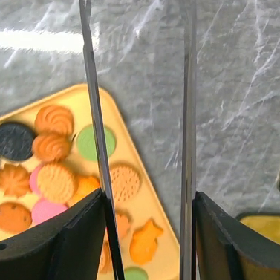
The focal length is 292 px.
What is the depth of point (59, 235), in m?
0.09
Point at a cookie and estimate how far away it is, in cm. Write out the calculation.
Position in the image: (55, 183)
Edges: (39, 173), (73, 193)
Apparent size = √((73 − 39)² + (193 − 173)²) = 39 px
Real size ≈ 4.4 cm
Depth = focal length × real size ÷ apparent size = 292 × 4.4 ÷ 39 = 32.9 cm
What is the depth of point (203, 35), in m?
0.33
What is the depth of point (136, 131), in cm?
35.2
